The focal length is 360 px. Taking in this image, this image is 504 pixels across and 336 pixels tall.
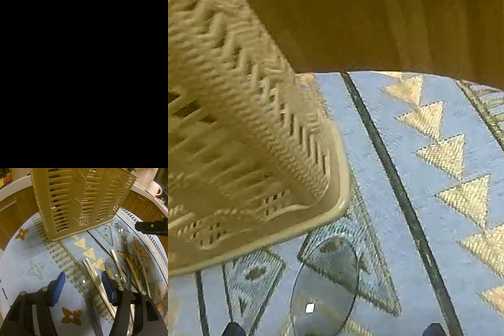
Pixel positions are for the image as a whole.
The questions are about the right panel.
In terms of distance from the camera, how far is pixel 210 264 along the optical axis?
7.96 inches

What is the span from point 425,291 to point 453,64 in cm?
34.4

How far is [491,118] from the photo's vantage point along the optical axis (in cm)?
18.4

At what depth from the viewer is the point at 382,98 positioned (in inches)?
8.64

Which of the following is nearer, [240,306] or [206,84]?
[206,84]

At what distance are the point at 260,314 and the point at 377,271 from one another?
0.069 metres

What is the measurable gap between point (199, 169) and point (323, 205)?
69 mm

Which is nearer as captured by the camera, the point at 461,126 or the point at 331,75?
the point at 461,126

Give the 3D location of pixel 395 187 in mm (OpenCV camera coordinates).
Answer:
(31, 10, 185)

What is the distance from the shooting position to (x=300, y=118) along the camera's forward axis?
0.160 metres

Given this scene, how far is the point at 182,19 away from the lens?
0.088 meters

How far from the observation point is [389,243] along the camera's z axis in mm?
170

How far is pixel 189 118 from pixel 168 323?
15.7 cm

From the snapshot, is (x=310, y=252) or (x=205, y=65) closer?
(x=205, y=65)

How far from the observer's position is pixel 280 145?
0.456 ft

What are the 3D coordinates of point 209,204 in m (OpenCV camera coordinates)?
(-0.059, 0.015, 0.158)

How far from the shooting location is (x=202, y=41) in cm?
9.7
